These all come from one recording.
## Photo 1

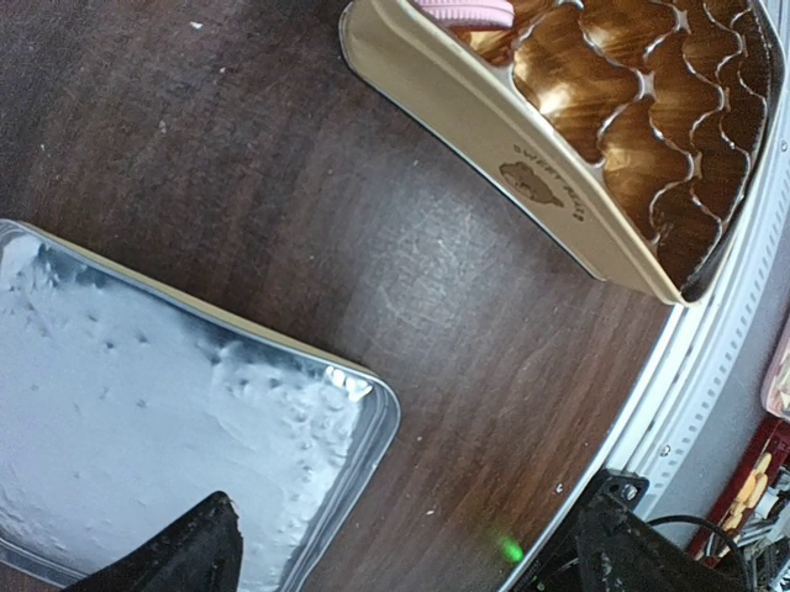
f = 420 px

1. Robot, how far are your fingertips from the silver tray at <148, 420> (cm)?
11.6
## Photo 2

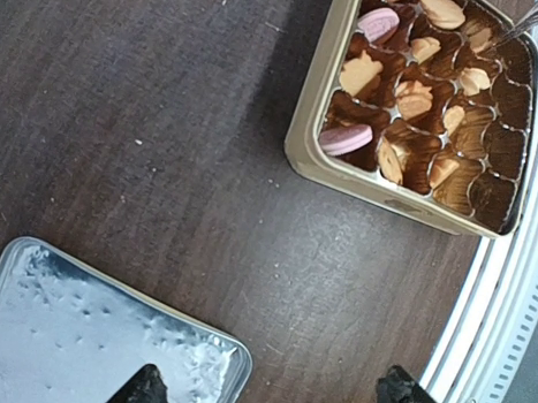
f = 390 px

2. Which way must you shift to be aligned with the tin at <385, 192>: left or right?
right
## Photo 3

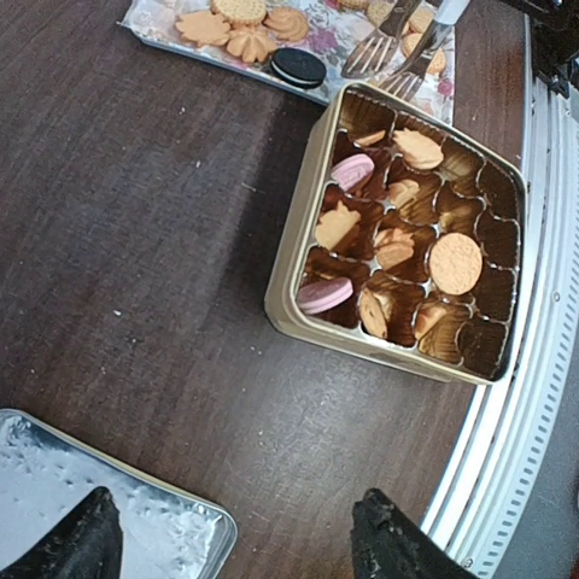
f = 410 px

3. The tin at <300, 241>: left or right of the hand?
right
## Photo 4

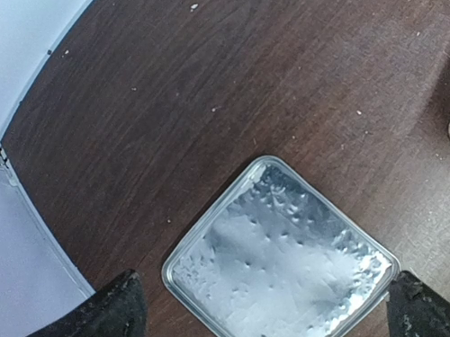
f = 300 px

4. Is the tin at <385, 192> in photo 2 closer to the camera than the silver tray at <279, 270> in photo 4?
yep
